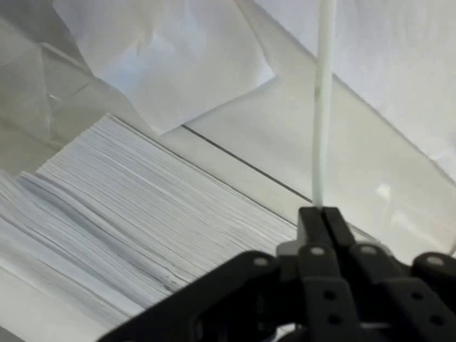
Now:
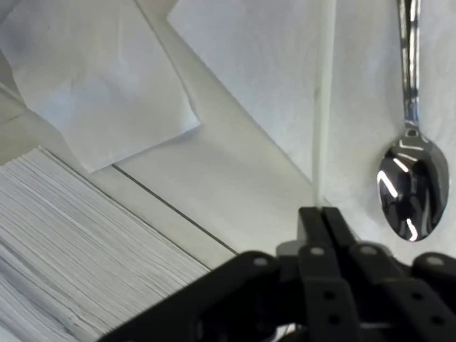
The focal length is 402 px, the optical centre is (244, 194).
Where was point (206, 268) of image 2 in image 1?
[283, 220]
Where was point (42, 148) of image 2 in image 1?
[111, 115]
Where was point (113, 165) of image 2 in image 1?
[183, 125]
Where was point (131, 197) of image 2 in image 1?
[203, 155]
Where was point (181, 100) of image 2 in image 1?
[254, 53]
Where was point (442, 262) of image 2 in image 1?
on the gripper
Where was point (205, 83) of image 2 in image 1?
[280, 33]
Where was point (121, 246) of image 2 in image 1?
[200, 205]
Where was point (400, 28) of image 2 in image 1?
out of view
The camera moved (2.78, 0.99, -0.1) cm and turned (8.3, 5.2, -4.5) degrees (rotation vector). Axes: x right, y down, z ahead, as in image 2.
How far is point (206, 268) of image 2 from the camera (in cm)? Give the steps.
In image 1: (283, 220)
Lens distortion: small
With the camera's turn undone = (283, 220) rotated by (-8.3, -5.2, 4.5) degrees = (242, 281)
Shift in x = 242 − 206 = 36 px
Pixels from centre = 242 − 244 = -2 px
Depth = (focal length × move right − pixels from centre × move ahead) / shift = (402 × 2.78 − (-2) × (-0.1)) / 36 = (1117.56 − 0.2) / 36 = 1117.36 / 36 = 31.0 cm
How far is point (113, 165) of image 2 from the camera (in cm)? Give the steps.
In image 1: (183, 125)
Lens distortion: small
With the camera's turn undone = (183, 125) rotated by (-8.3, -5.2, 4.5) degrees = (150, 177)
Shift in x = 150 − 113 = 37 px
Pixels from centre = 150 − 244 = -94 px
Depth = (focal length × move right − pixels from centre × move ahead) / shift = (402 × 2.78 − (-94) × (-0.1)) / 37 = (1117.56 − 9.4) / 37 = 1108.16 / 37 = 30.0 cm
